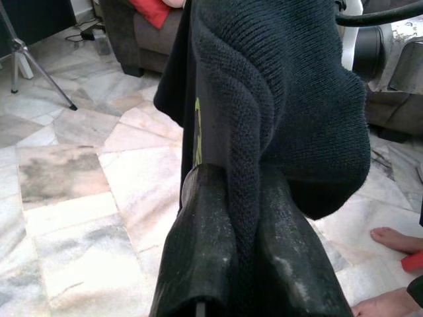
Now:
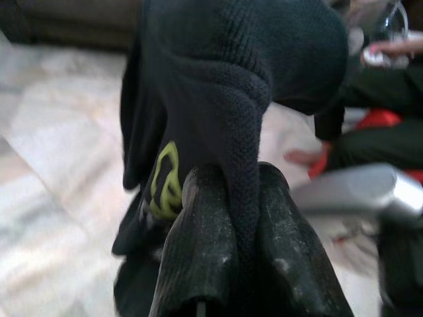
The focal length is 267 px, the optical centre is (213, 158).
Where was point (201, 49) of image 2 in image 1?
moved
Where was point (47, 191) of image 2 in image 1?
[116, 213]
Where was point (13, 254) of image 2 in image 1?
[74, 268]
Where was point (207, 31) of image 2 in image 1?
moved
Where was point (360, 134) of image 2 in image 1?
out of view
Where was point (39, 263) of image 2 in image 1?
[93, 285]
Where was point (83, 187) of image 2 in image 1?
[149, 217]
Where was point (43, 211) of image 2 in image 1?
[109, 232]
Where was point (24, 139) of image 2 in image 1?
[111, 158]
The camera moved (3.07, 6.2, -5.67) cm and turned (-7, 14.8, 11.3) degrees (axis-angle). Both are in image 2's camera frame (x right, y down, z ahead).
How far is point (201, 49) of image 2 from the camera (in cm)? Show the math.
Same point in image 1: it moved, so can't triangulate
Depth ≈ 7.5 cm
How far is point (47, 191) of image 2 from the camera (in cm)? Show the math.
Same point in image 1: (116, 213)
Lens distortion: small
Without the rotation = (116, 213) rotated by (7, -14.8, -11.3) degrees = (43, 212)
Disparity in y = 212 − 191 = 21 px
Pixels from centre = 212 − 158 = 54 px
Depth = (focal length × move down − pixels from centre × move ahead) / disparity = (267 × 6.2 − 54 × (-5.67)) / 21 = (1655.4 − (-306.18)) / 21 = 1961.58 / 21 = 93.4 cm
